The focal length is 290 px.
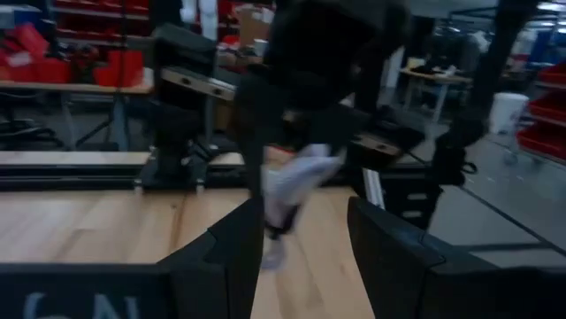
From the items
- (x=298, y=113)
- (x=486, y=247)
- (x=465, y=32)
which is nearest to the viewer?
(x=298, y=113)

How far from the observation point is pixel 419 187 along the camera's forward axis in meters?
0.63

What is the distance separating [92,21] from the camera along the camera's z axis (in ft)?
11.89

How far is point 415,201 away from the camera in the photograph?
63.7 centimetres

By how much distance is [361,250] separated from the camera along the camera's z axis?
92mm

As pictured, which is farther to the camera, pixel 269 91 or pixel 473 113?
pixel 473 113

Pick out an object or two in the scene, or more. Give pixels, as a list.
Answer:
- pale cable (296, 181)

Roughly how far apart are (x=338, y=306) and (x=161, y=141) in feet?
1.27

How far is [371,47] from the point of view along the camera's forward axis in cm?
16.1

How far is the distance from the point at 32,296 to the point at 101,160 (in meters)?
0.69

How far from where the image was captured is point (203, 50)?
177 mm

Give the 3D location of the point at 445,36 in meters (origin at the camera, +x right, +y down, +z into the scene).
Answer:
(2.654, -2.069, 4.695)

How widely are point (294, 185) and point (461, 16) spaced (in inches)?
224.20

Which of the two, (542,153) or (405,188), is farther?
(542,153)

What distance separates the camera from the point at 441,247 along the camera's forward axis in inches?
2.65

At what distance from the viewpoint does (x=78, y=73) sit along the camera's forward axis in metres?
1.78

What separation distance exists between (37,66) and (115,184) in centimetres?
173.8

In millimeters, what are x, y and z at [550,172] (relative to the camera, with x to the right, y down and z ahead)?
(2907, 113, 3101)
